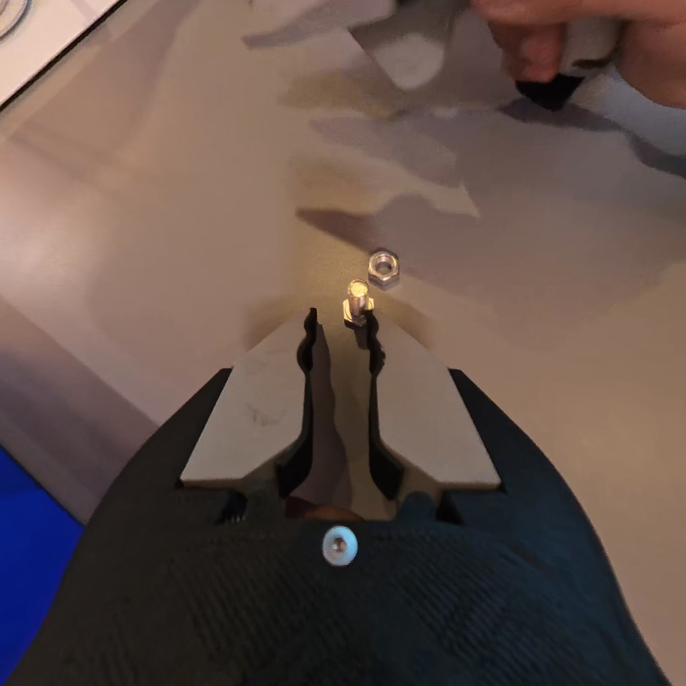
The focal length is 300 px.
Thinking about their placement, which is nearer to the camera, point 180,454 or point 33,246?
point 180,454

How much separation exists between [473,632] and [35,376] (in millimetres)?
232

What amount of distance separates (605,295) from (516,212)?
2.50 inches

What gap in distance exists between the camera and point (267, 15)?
102 millimetres

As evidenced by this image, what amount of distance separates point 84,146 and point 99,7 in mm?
114

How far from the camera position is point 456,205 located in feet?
0.557

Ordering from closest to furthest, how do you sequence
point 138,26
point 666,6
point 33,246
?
1. point 666,6
2. point 33,246
3. point 138,26

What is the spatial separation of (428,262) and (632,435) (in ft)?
0.420

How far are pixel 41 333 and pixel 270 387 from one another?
0.585ft

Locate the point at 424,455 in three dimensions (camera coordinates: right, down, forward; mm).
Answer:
(19, 26, 69)

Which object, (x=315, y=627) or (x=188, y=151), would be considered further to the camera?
(x=188, y=151)

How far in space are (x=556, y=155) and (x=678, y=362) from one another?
12.7 centimetres

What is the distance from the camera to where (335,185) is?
178 mm

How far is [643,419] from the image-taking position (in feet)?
0.469

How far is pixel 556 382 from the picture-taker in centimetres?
14.9

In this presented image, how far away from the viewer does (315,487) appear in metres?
0.149

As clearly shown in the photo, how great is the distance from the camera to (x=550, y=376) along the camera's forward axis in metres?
0.150

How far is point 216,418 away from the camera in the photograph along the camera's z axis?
0.255ft

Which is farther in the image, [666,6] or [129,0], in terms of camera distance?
[129,0]

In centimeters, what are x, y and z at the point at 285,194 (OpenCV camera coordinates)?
(-3.5, -9.1, 17.9)

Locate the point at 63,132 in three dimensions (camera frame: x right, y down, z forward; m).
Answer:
(-0.189, -0.143, 0.199)

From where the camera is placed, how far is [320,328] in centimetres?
16.3

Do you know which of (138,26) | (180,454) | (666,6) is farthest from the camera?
(138,26)
